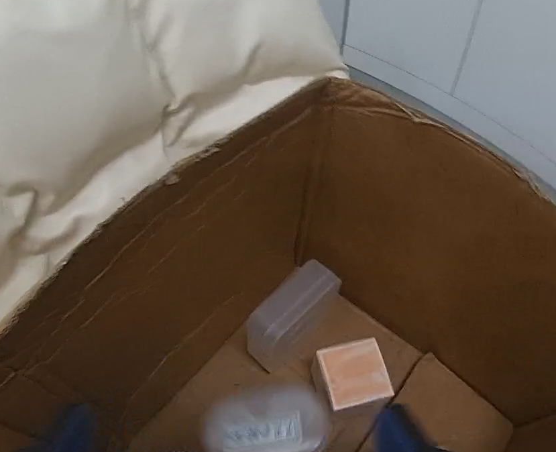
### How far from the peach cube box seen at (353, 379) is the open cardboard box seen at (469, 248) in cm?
13.0

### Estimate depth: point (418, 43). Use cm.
119.6

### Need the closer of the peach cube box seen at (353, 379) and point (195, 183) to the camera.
point (195, 183)

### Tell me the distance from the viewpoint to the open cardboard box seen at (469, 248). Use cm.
25.7

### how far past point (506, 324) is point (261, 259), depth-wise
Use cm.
6.6

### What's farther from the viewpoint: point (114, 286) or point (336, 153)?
point (336, 153)

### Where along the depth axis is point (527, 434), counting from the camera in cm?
29.1

